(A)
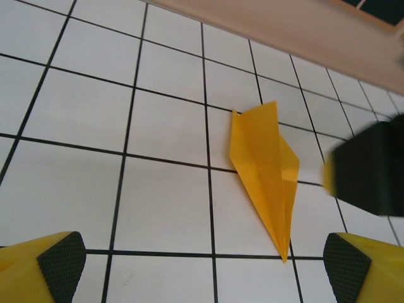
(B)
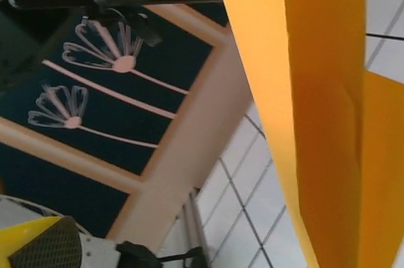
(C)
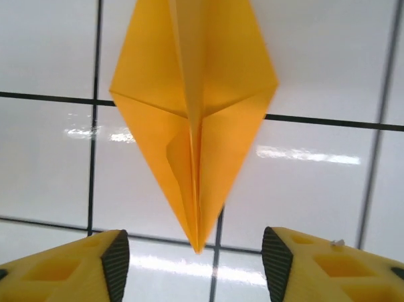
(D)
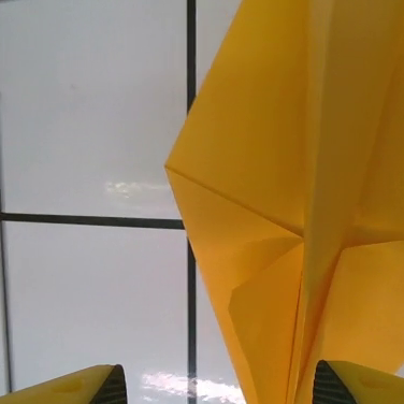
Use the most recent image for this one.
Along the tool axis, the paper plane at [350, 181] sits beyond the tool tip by 5.3 centimeters.
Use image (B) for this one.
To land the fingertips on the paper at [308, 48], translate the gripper 1.0 centimeters right, 3.9 centimeters up and 2.3 centimeters forward.
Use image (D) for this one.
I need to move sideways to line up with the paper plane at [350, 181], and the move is 4.0 centimeters right.
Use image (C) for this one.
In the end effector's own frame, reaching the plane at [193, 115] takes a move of 0.1 centimeters left, 2.0 centimeters up and 7.5 centimeters forward.
